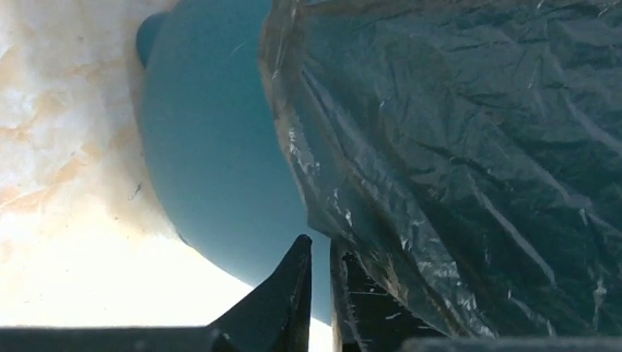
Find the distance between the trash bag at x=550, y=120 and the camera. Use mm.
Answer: 99 mm.
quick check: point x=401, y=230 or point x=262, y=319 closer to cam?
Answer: Point x=262, y=319.
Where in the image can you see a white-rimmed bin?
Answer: This photo doesn't show any white-rimmed bin.
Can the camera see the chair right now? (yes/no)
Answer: No.
